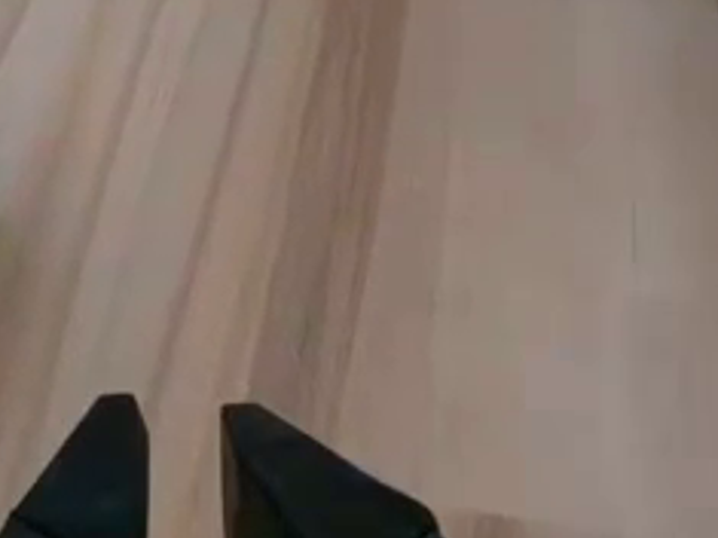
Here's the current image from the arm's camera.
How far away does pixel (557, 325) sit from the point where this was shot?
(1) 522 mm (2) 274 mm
2
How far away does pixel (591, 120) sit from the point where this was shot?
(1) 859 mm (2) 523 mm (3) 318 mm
3
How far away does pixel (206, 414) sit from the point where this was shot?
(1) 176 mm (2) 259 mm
2
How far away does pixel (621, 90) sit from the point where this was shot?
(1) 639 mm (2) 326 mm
2
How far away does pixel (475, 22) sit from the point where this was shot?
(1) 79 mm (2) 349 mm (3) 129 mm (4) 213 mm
2
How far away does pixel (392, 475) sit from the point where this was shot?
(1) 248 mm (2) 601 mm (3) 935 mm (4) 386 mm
1
